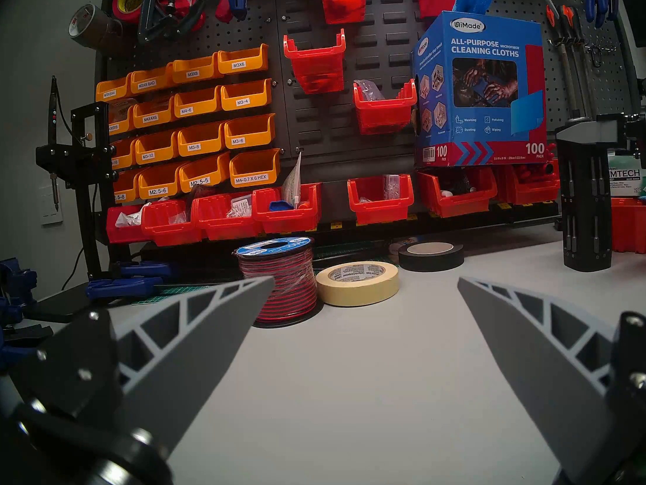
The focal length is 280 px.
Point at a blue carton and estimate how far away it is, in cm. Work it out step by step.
Location: (478, 71)
Edge pixels: (476, 14), (481, 164)
Size in pixels = sqrt((481 - 476)^2 + (164 - 14)^2) = 150 px
Physical size ≈ 23.4 cm
Distance from the camera = focal length * physical size / size in pixels = 280 * 23.4 / 150 = 43.7 cm
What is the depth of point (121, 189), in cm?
54.2
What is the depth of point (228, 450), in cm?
14.8
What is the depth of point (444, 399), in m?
0.181
